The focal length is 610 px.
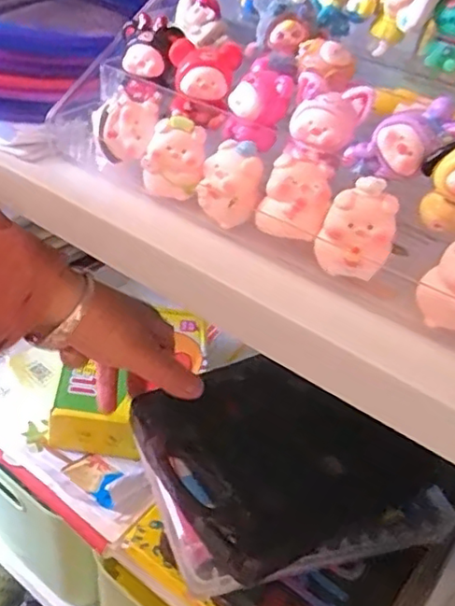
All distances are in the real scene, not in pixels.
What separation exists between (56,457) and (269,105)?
0.33 meters

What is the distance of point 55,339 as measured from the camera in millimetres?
358

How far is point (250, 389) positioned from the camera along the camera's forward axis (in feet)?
1.49

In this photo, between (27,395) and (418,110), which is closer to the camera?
(418,110)

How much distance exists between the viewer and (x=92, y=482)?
47.0 cm

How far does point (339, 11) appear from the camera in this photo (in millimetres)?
339

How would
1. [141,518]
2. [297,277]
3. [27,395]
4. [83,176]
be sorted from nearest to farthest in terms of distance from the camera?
[297,277] < [83,176] < [141,518] < [27,395]

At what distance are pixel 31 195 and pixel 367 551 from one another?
1.025 feet

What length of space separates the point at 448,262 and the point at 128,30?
0.21m

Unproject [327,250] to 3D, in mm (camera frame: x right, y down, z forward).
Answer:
(40, -21, 271)

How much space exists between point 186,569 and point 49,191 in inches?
9.33

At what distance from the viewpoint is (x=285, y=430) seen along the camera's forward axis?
17.03 inches

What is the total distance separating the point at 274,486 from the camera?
39.7 centimetres

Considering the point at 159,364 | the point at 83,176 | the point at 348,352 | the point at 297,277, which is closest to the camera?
the point at 348,352

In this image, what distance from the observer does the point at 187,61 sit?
1.062 ft

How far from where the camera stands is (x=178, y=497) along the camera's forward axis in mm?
386

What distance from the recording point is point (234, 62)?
12.95 inches

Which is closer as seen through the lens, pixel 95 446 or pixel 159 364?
pixel 159 364

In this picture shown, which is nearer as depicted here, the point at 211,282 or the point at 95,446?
the point at 211,282

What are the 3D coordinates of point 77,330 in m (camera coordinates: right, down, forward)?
(-0.092, 0.017, 0.362)

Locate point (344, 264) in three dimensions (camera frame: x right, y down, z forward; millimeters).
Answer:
(47, -15, 270)

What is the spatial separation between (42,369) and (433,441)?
1.313 ft

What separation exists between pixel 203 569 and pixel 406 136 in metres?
0.26
